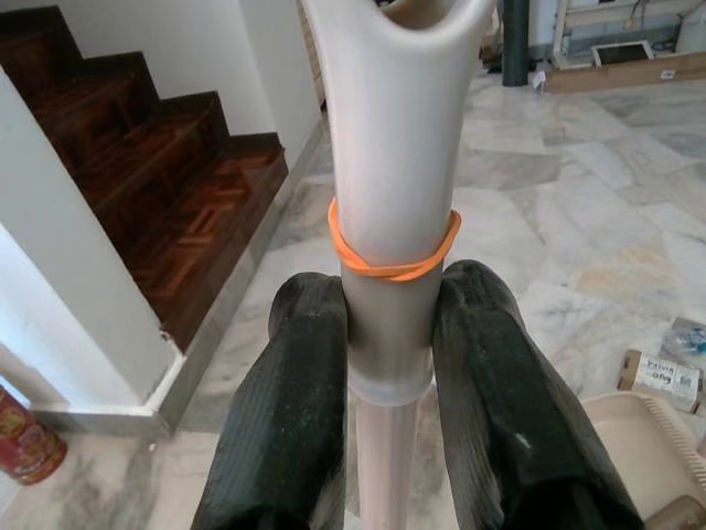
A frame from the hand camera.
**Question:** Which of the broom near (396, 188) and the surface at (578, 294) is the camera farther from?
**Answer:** the surface at (578, 294)

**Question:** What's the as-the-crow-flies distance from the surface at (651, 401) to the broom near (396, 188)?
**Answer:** 95.0 cm

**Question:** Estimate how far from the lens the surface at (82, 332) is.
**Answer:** 83.1 cm

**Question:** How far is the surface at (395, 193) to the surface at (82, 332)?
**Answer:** 93.2 cm

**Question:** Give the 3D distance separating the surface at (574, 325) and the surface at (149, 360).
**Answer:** 98.3 cm

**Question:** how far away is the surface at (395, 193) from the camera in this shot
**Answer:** 6.9 cm

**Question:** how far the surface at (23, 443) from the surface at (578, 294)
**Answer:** 131.0 cm

